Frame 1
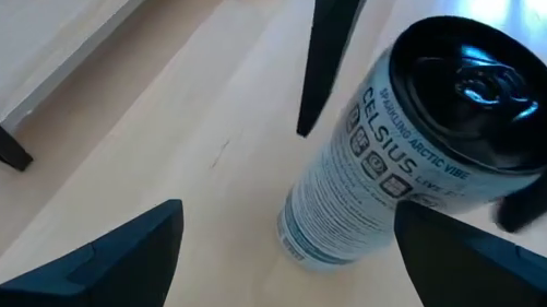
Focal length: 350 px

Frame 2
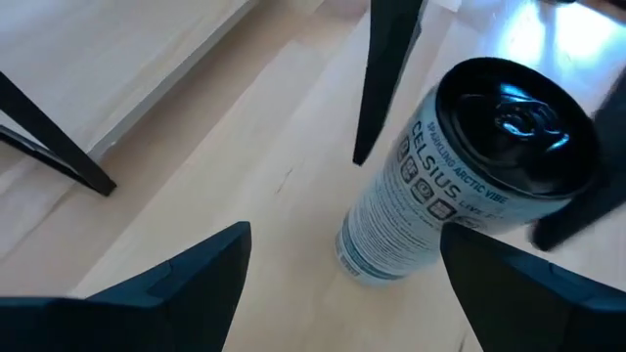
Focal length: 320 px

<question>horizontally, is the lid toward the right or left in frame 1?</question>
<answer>Right.</answer>
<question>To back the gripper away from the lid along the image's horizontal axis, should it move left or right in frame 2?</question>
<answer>Left.</answer>
